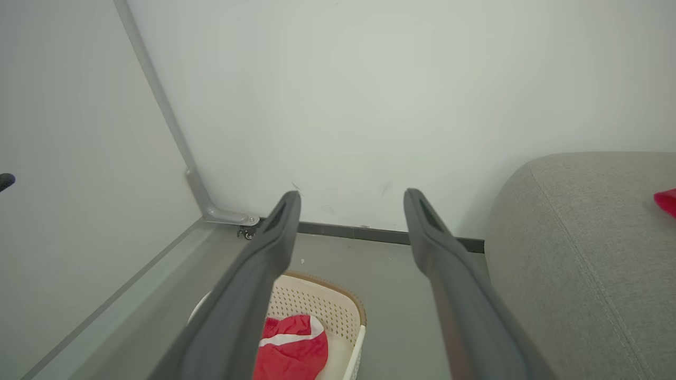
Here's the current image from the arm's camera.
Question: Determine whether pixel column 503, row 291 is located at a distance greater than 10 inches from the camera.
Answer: yes

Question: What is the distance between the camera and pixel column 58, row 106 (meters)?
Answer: I'd estimate 0.487 meters.

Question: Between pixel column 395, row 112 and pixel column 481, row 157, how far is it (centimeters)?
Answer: About 20.0 centimeters apart.

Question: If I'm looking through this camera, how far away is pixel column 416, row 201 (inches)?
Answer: Roughly 3.7 inches.

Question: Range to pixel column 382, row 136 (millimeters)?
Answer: Depth: 584 millimeters.

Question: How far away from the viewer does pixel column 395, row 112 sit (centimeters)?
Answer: The camera is 54.3 centimeters from pixel column 395, row 112.

